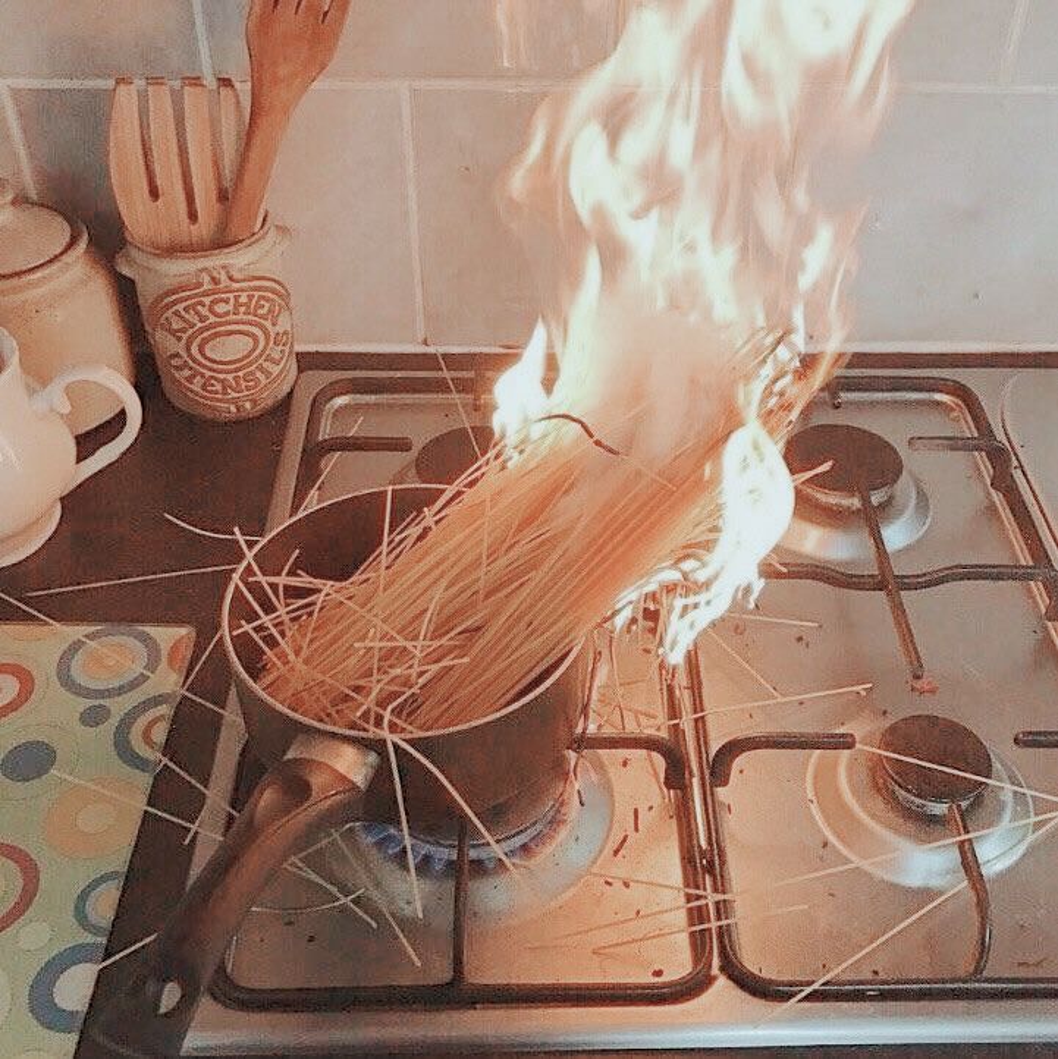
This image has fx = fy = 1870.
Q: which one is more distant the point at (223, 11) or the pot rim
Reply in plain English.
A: That's the point at (223, 11).
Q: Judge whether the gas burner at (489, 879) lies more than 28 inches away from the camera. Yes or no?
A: yes
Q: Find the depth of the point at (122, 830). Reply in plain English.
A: It's 37.2 inches away.
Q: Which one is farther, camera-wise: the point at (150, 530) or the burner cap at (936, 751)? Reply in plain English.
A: The more distant is the point at (150, 530).
